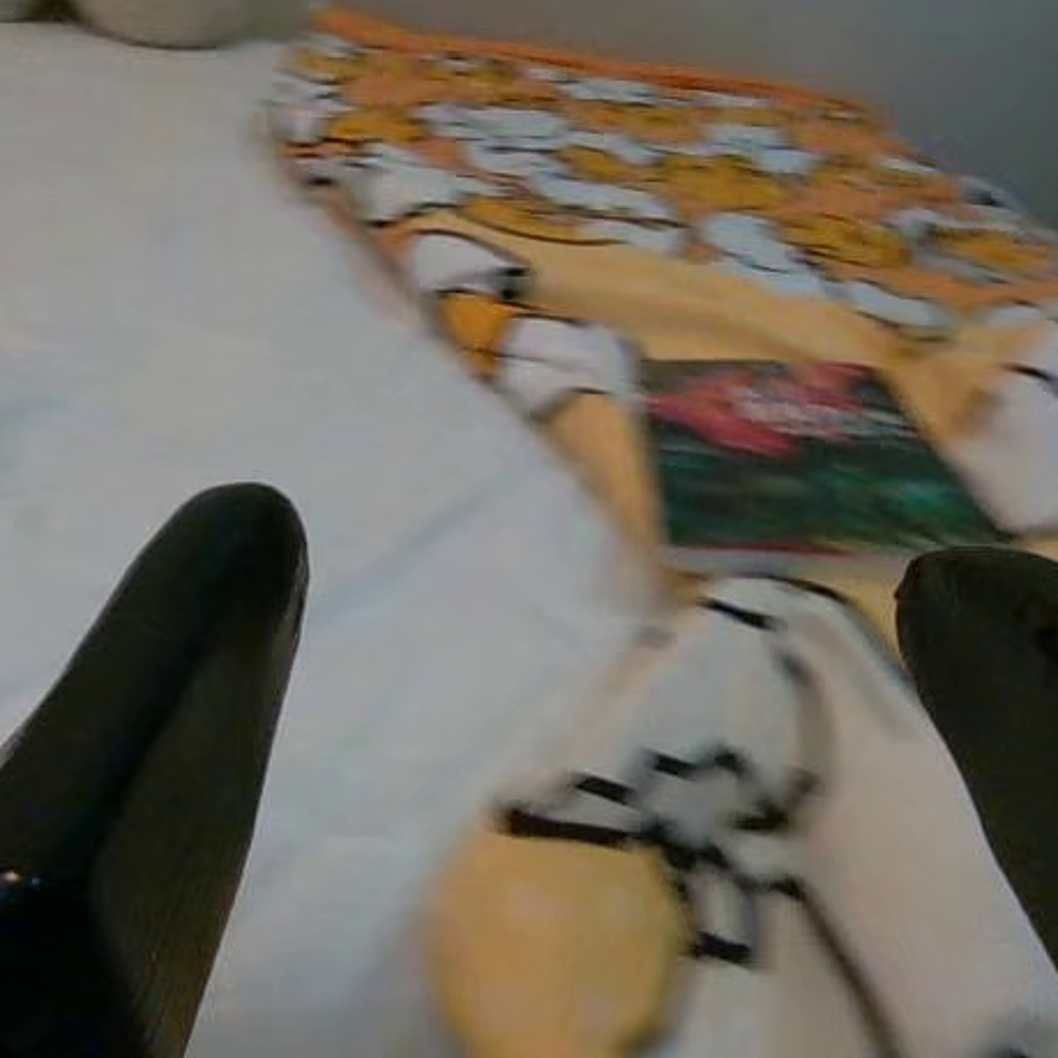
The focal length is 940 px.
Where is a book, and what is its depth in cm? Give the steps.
Pixel: (798, 450)
Edges: (651, 463), (950, 463)
Span in the image = 950 - 651 = 299 px
Physical span ≈ 13.7 cm
Depth = focal length × physical span / span in the image = 940 × 13.7 / 299 = 43.1 cm
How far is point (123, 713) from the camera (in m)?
0.064
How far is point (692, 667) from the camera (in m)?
0.320
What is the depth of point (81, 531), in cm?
36.6
